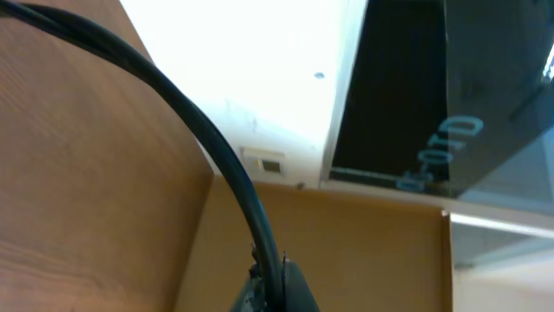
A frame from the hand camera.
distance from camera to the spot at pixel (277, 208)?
110.4 cm

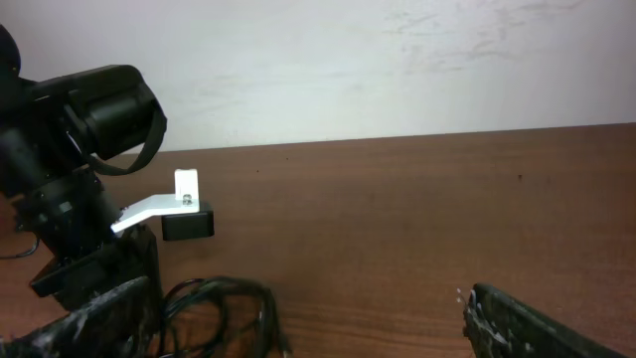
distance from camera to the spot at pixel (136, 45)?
62.7 cm

